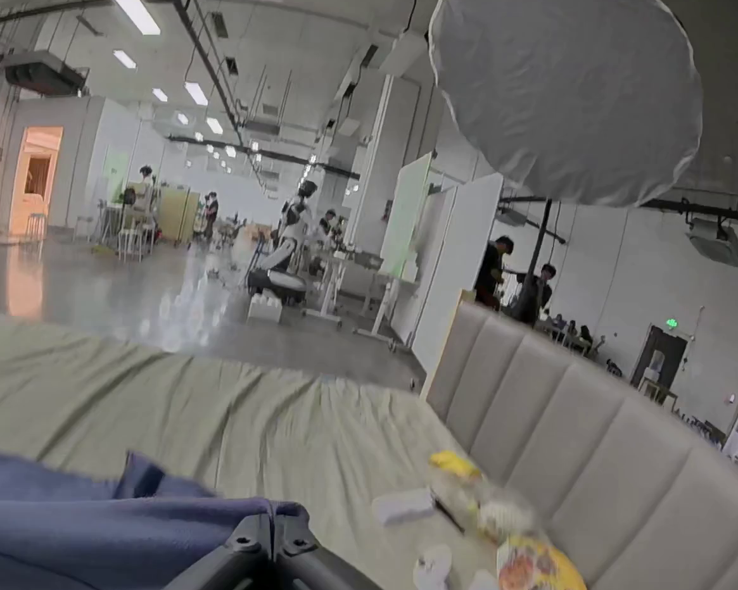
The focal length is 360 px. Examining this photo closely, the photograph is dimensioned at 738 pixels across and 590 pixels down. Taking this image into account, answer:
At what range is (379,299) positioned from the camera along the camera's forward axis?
18.829ft

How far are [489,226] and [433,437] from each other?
2.083 meters

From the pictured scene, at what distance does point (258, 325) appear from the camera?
3.255 m

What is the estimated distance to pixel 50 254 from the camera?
151.01 inches

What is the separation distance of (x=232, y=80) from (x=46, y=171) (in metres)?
4.348

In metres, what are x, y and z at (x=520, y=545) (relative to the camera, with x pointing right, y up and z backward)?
(0.282, -0.387, -0.477)

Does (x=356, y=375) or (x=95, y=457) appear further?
(x=356, y=375)

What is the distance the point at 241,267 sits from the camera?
582.7 centimetres

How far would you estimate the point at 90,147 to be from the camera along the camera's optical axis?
5120 millimetres

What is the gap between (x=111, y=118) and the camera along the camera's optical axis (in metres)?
5.422

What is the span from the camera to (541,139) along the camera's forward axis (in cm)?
101.6

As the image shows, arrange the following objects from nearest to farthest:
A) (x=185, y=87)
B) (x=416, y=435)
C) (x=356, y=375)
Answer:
(x=416, y=435) → (x=356, y=375) → (x=185, y=87)

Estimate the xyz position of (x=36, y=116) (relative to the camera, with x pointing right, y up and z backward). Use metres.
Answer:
(-6.090, 4.113, -4.543)

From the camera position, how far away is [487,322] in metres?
0.966

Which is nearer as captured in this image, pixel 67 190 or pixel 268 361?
pixel 268 361

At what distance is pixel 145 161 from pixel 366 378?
6.772 metres

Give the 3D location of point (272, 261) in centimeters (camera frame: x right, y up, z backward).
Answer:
(-112.2, 42.1, -418.2)

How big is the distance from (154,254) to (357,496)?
6.073m

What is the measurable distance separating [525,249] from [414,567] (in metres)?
9.122

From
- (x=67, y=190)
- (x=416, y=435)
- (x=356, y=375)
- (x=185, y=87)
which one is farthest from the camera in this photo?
(x=185, y=87)

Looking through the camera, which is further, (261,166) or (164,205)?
(261,166)

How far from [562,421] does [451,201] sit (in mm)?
3234

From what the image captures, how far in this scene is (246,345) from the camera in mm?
2654
